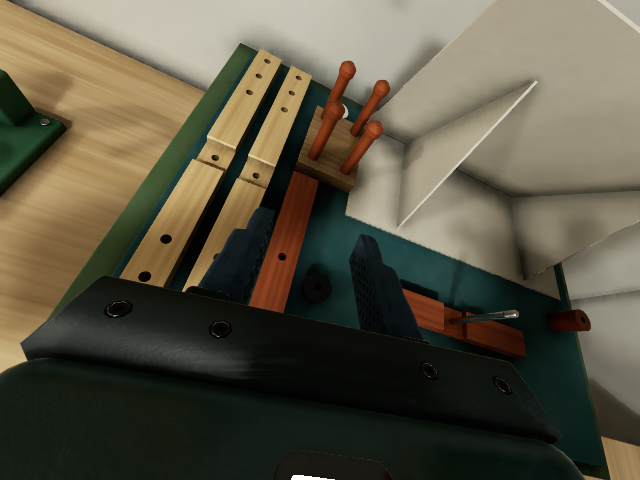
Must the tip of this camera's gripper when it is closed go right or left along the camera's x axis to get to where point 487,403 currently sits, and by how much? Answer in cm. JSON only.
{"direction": "right", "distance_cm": 4.2}

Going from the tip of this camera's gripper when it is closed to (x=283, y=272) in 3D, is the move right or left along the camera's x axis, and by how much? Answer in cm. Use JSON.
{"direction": "left", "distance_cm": 3.6}

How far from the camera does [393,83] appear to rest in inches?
17.47

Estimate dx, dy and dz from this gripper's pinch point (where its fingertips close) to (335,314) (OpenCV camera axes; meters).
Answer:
(0.022, 0.090, 0.152)

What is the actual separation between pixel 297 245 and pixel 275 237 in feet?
0.088

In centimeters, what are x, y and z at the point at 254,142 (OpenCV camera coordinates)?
(-8.5, -12.6, 33.4)

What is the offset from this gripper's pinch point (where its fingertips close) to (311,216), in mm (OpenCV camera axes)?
(-8, -29, 191)

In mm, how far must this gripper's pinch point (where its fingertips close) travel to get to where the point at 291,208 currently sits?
171

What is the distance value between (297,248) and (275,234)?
30mm

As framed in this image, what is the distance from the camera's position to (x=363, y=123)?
1.244 feet

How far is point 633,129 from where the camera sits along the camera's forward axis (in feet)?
0.819

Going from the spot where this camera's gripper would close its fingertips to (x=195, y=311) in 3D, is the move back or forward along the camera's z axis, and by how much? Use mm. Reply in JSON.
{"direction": "back", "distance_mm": 94}

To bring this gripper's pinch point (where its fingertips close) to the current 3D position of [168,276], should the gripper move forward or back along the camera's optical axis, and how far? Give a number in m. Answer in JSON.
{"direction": "forward", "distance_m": 0.090}

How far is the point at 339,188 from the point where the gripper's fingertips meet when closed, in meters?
0.237

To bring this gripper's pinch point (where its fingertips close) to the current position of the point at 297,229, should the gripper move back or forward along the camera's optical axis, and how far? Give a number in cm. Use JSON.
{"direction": "forward", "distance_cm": 15.6}

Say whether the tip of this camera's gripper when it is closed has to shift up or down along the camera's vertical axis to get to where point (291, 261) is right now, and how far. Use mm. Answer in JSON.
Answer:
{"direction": "down", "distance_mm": 26}

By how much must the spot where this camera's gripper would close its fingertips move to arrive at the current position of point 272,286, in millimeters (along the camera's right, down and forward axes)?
(-47, 51, 120)

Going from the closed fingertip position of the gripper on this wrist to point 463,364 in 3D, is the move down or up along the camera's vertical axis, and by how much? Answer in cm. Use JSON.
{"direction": "down", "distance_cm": 3.5}

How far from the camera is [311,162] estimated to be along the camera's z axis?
35.3 centimetres

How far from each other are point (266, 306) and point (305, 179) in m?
0.170
